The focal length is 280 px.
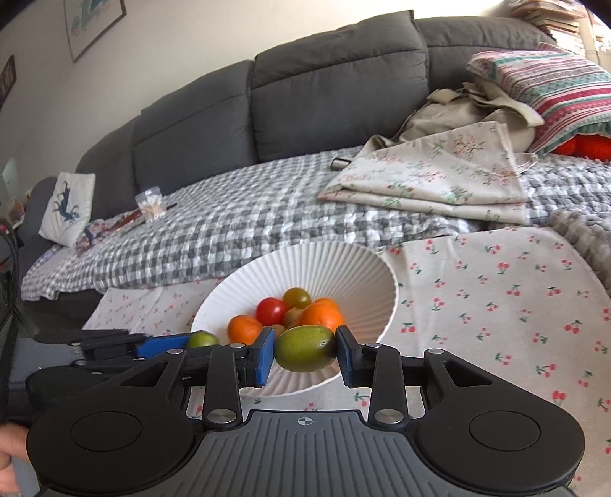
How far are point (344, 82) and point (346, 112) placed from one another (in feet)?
0.341

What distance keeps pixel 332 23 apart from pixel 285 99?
1.411 feet

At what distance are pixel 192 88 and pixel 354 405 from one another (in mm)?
1173

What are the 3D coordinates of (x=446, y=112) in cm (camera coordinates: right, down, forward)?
(30.1, -32.5, 49.6)

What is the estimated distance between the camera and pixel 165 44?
0.907 metres

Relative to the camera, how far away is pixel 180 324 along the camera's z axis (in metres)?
0.366

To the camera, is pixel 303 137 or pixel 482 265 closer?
pixel 482 265

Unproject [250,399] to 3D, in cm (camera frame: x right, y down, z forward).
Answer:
(-5.1, 12.4, 23.7)

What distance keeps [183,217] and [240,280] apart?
0.282m

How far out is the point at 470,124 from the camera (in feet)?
1.312

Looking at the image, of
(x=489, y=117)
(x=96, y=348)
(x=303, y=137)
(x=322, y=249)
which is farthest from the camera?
(x=303, y=137)

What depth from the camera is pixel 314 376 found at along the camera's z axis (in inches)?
8.17

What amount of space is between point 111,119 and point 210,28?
0.739 metres

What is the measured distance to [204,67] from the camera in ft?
3.158

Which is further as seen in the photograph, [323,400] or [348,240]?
[348,240]

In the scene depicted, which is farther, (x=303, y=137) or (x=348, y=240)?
(x=303, y=137)

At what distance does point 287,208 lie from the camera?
44.9 centimetres

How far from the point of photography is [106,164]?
1.043 meters

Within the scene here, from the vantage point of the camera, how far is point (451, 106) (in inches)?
20.28

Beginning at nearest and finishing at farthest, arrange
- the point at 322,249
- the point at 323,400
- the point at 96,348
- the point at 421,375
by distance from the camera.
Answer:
the point at 421,375
the point at 96,348
the point at 323,400
the point at 322,249

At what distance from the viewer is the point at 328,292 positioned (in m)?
0.316

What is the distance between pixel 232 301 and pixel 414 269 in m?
0.215

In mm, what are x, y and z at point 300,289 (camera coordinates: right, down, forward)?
(-7, 28, 309)
